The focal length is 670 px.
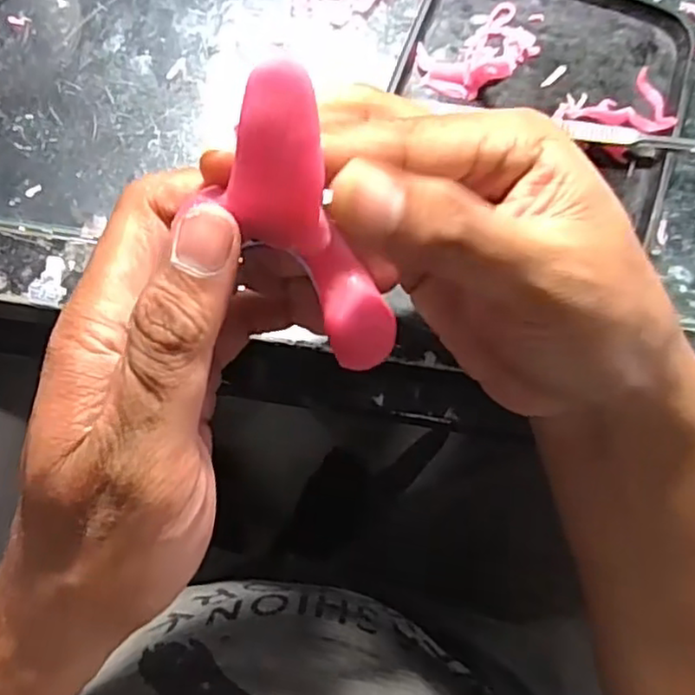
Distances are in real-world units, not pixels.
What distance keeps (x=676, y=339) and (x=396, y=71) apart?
6.75 inches

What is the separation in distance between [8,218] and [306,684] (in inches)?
9.33

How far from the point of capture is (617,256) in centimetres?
18.5

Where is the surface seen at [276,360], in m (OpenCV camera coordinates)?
(-0.046, 0.007, 0.405)

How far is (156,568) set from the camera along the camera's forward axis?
6.35 inches

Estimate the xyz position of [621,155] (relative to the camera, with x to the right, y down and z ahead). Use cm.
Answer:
(11.4, -8.3, 30.2)

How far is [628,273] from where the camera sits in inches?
7.34

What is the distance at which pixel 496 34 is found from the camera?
0.310 m

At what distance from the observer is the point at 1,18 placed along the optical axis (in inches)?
11.40

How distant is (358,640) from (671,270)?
0.218 meters

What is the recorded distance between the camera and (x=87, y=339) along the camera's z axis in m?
0.160

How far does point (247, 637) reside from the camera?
0.312 metres

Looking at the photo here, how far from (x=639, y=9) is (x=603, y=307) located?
0.697 ft

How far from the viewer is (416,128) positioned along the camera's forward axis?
0.173m

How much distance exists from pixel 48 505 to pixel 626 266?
0.525ft

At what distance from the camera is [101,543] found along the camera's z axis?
15.6cm

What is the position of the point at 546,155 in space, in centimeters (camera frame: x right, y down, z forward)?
(5.2, -5.2, 18.8)
